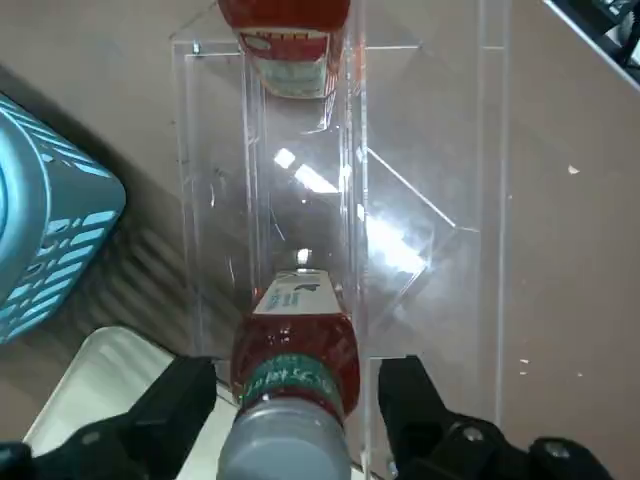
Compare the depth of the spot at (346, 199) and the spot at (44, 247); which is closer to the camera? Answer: The spot at (44, 247).
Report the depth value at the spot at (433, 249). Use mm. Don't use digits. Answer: Three hundred eighty-two millimetres.
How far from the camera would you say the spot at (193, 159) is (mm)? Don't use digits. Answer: Three hundred sixty-nine millimetres.
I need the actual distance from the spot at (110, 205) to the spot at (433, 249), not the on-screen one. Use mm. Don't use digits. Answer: Two hundred ninety-nine millimetres.
